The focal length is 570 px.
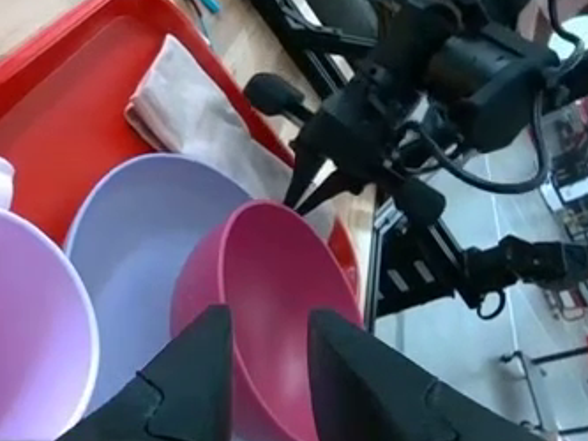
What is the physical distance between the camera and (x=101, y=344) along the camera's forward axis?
0.998 ft

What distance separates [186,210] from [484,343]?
389.9cm

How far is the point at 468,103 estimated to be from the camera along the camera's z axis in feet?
1.323

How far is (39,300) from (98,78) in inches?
9.54

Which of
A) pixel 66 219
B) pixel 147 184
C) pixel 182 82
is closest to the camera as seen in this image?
pixel 66 219

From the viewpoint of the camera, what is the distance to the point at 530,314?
5.147 metres

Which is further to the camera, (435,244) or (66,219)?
(435,244)

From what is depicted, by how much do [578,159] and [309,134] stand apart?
498.6cm

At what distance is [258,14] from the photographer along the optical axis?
0.705m

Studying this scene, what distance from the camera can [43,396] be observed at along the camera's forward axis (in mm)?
196

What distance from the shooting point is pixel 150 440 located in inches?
2.30

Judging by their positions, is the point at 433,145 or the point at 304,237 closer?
the point at 304,237

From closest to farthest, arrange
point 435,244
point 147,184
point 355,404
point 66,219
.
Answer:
1. point 355,404
2. point 66,219
3. point 147,184
4. point 435,244

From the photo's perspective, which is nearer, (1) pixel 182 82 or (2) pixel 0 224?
(2) pixel 0 224

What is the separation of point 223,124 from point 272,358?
0.212 meters

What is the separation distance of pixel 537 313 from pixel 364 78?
5.377 m

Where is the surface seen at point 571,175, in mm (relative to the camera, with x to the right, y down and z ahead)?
(2211, -358, 4896)

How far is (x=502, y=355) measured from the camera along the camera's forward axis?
4.156 m

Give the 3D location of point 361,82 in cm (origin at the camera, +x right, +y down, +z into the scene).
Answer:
(5.1, -10.9, 46.1)

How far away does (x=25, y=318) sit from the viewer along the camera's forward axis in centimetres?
20.9

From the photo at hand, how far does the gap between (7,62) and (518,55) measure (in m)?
0.328

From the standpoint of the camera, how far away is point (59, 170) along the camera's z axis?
337 mm

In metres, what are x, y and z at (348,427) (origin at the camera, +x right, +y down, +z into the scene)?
(0.008, 0.030, 0.083)
